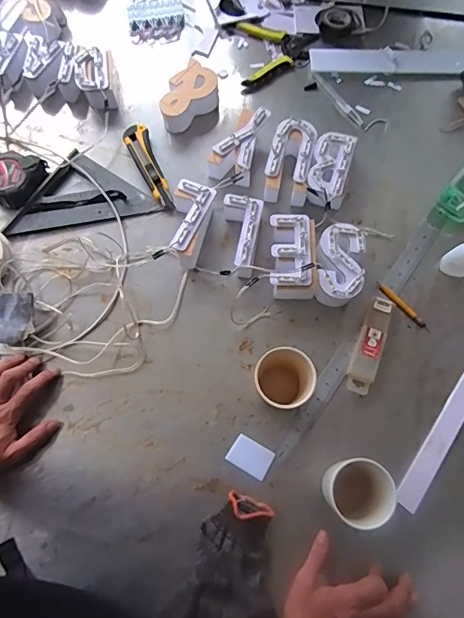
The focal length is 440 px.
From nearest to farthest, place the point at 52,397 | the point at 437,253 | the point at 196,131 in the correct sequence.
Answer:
1. the point at 52,397
2. the point at 437,253
3. the point at 196,131

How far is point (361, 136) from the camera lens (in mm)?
749

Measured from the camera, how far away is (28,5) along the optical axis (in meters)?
0.774

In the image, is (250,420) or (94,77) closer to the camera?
(250,420)

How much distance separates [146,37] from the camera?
0.812 meters

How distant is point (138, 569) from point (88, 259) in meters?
0.421

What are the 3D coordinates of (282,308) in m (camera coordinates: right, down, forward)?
(0.075, -0.001, 0.656)

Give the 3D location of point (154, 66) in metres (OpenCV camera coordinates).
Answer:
(-0.140, -0.439, 0.804)

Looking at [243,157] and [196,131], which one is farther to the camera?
[196,131]

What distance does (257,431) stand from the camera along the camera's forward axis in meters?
0.605

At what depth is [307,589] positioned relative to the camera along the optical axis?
517 millimetres

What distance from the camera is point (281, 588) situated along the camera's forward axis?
54.0cm

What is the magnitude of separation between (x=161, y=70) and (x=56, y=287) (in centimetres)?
44.1

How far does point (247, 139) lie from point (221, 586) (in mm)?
620

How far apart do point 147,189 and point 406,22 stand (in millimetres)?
560

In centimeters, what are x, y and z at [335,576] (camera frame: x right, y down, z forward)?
(12.9, 33.2, 55.1)

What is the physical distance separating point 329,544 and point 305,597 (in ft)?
0.230

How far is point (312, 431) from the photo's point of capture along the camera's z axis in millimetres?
608

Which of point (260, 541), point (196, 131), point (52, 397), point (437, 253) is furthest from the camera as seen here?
point (196, 131)

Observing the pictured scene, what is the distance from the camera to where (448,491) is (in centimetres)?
57.4

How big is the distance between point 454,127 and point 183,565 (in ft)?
2.599

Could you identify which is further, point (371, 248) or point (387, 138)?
point (387, 138)

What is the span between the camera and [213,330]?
642 mm
